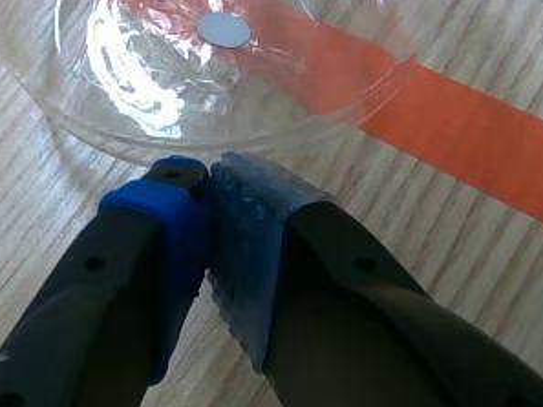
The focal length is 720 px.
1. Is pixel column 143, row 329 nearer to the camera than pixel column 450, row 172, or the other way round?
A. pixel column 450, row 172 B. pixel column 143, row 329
B
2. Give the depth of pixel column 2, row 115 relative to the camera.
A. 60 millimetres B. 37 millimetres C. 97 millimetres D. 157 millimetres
D
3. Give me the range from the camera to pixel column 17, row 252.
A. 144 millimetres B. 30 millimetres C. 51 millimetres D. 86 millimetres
A
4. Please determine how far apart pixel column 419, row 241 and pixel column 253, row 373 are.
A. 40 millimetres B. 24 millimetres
A
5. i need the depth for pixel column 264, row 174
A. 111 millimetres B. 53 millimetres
A
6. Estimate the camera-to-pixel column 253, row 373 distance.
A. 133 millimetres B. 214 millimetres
A
